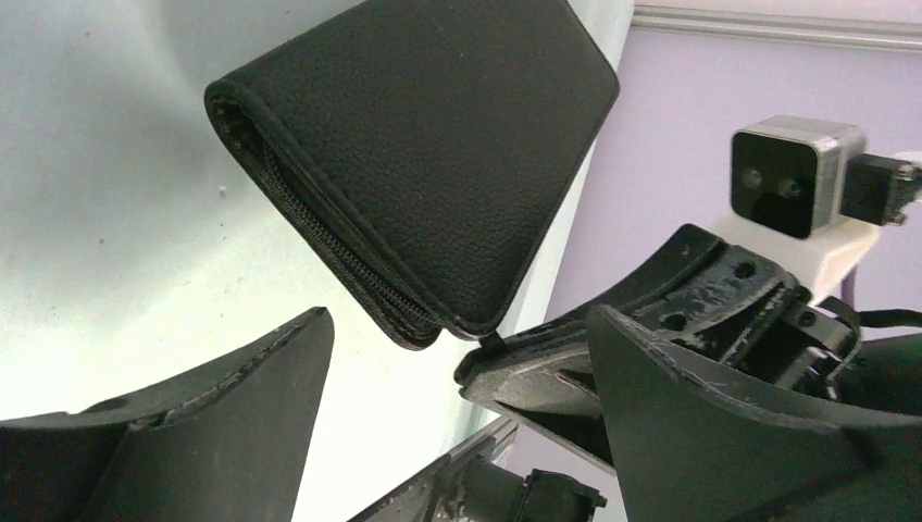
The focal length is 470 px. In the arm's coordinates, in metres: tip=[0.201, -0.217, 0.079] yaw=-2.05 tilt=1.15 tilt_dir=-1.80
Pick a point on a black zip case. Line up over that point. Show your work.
Black zip case: pixel (435, 163)
Spot straight below the gripper: (274, 261)
Gap right in the picture ~ 0.019 m
Gap up in the picture ~ 0.043 m
Picture right, in the arm's axes = (cos(yaw), sin(yaw)) = (cos(-2.05), sin(-2.05)) = (-0.461, -0.887)
Picture up, in the arm's axes = (-sin(yaw), cos(yaw)) = (0.887, -0.461)
Move = gap right * picture right + gap up * picture up = 0.019 * (-0.461, -0.887) + 0.043 * (0.887, -0.461) = (0.029, -0.037) m
New position = tip + move = (0.201, -0.217) + (0.029, -0.037) = (0.230, -0.254) m
Distance to move = sqrt(0.029**2 + (-0.037)**2) = 0.047 m
Lined up before the move (within 0.02 m)? 0.047 >= 0.02, so no
